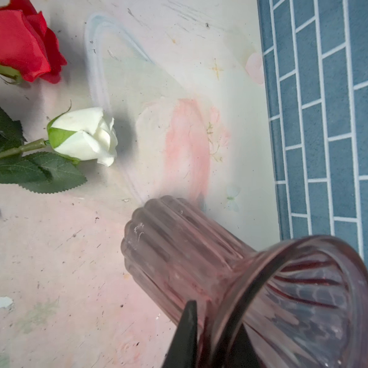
**Question:** Estimate the distance from the camera to point (21, 157).
Options: 201mm | 391mm | 761mm | 103mm
**Answer:** 201mm

**Question:** Estimate the distance from the camera to point (216, 82).
Options: 515mm | 335mm | 790mm
**Answer:** 335mm

**Question:** Estimate the distance from the camera to point (239, 124).
Options: 776mm | 357mm
**Answer:** 357mm

**Question:** Estimate the distance from the camera to point (110, 207).
Options: 411mm | 250mm
**Answer:** 250mm

**Question:** Estimate the distance from the camera to point (186, 350).
Options: 12mm | 64mm | 20mm | 36mm
**Answer:** 64mm

